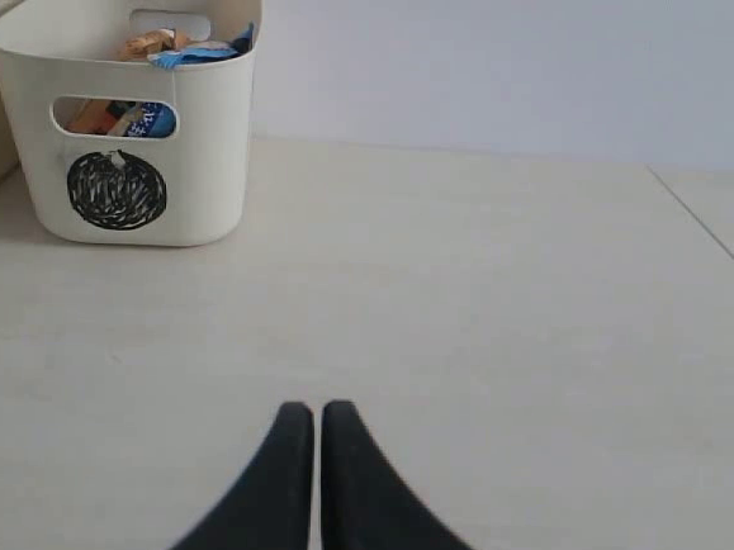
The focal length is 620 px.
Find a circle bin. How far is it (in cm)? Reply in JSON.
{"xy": [180, 199], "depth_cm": 44.6}
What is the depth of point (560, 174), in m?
0.64
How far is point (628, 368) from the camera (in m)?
0.41
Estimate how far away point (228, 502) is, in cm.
8.1
